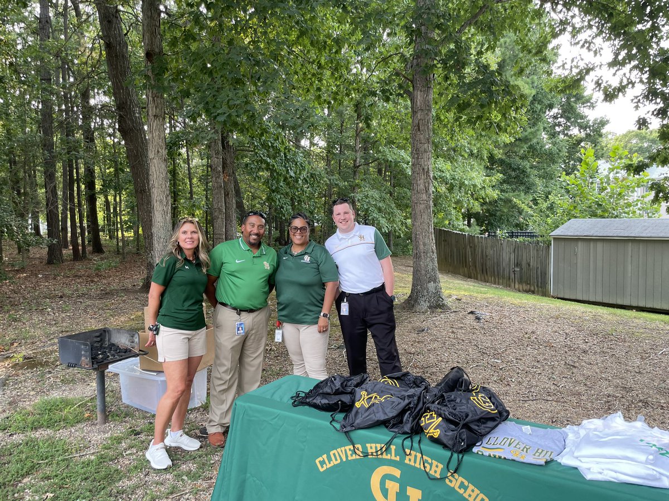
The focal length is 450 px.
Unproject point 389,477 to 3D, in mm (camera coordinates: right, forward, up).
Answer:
(249, 2051, -1031)

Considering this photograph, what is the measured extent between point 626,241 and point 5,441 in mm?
12292

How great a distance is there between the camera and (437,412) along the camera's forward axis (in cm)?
212

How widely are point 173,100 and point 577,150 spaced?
26.2 m

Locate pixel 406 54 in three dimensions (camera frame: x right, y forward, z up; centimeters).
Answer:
(145, 916, 397)

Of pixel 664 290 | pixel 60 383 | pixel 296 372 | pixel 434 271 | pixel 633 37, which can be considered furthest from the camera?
pixel 664 290

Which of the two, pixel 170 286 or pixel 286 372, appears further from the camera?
pixel 286 372

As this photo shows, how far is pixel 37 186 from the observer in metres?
15.8

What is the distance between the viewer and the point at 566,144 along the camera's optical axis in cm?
2373

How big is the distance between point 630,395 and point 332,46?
267 inches

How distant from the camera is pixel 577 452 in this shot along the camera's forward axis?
1847 mm

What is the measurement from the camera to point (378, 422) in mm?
2164

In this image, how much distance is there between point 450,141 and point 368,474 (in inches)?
391

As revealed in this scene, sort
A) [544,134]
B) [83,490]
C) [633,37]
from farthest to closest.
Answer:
[544,134]
[633,37]
[83,490]

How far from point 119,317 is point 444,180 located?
10515mm

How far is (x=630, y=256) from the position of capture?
1091cm

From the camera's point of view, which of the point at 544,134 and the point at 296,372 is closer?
the point at 296,372

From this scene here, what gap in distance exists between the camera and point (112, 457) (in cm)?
330

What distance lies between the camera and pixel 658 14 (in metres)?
5.94

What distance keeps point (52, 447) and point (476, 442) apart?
10.5ft

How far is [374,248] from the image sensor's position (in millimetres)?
3730

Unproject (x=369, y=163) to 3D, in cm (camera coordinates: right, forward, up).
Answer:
(129, 1641, 317)

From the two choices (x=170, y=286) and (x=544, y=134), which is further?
(x=544, y=134)
